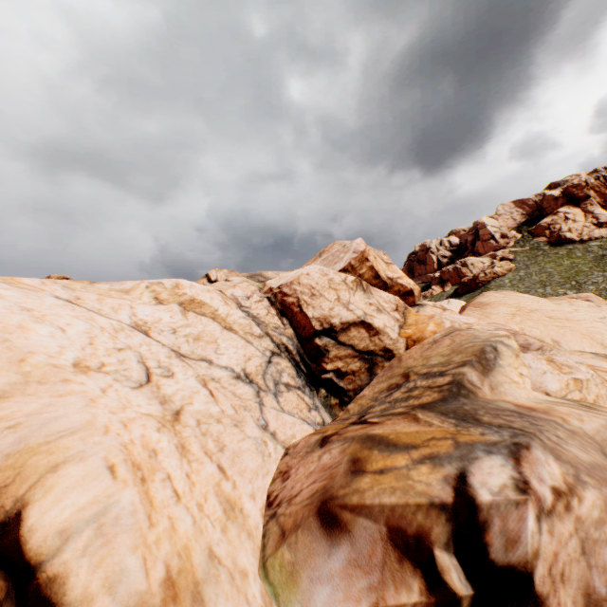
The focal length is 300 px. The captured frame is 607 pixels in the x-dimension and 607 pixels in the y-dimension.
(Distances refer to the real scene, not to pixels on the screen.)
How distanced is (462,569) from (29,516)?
6479 millimetres

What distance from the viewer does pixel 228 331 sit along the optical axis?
14.5 metres

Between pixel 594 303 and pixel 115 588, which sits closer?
pixel 115 588

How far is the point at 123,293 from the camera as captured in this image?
13016mm

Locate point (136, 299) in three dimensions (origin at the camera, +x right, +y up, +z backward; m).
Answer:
(-7.23, 0.18, -13.10)

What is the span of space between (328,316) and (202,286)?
690cm

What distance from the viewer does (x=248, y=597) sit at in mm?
4969

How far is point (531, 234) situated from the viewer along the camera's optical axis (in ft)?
230

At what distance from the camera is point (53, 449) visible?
513cm

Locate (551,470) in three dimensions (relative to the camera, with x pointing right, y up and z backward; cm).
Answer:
(415, -280, -508)

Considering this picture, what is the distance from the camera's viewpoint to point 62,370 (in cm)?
695

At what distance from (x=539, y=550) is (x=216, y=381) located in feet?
32.3

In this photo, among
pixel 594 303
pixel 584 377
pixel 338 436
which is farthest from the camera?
pixel 594 303

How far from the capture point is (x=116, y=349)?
912cm

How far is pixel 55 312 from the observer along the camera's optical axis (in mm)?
8828

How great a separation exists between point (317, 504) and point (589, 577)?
4443 mm

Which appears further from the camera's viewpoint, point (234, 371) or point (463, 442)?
point (234, 371)

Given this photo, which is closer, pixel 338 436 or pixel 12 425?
pixel 12 425

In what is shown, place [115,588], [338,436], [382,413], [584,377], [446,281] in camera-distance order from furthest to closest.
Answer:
[446,281] → [584,377] → [382,413] → [338,436] → [115,588]

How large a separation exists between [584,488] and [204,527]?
653 centimetres

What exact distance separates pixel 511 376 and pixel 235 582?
9513 millimetres

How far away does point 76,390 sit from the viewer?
262 inches

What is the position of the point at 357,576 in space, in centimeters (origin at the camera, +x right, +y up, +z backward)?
(92, -466, -519)
